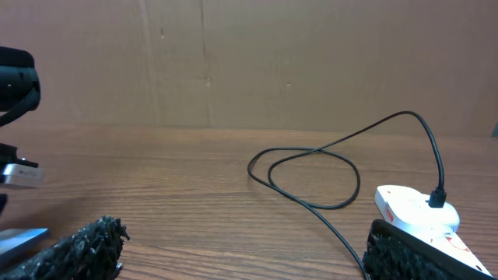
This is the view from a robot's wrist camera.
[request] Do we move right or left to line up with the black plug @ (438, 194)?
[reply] right
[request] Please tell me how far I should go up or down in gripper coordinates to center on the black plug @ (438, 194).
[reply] 0.10 meters down
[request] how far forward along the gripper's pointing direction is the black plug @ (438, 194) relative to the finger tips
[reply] approximately 0.16 meters
